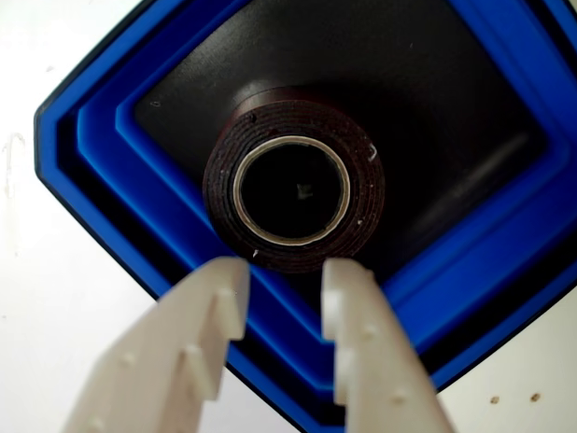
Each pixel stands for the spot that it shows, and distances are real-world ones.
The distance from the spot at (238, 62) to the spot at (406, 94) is 11.8 cm.
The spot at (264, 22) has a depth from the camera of 14.8 cm.
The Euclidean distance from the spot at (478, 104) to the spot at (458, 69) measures 2.8 cm.
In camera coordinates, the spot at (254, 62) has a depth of 15.4 cm.
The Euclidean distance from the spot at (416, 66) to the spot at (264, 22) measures 10.5 cm.
